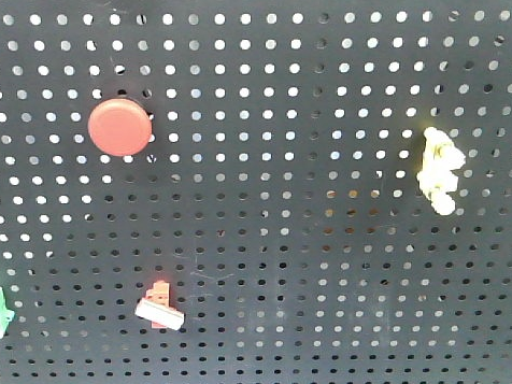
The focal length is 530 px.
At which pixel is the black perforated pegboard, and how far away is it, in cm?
(274, 160), 36.6 cm
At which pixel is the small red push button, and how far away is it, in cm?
(118, 127), 32.6 cm
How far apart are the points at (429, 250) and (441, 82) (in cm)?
13.4
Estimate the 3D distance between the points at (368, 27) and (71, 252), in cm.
26.2
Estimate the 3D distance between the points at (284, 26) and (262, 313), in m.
0.230
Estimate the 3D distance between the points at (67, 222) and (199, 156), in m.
0.109
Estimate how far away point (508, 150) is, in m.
0.368
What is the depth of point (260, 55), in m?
0.332
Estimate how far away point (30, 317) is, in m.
0.425
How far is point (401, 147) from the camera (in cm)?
36.4
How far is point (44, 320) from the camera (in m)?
0.426
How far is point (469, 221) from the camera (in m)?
0.392
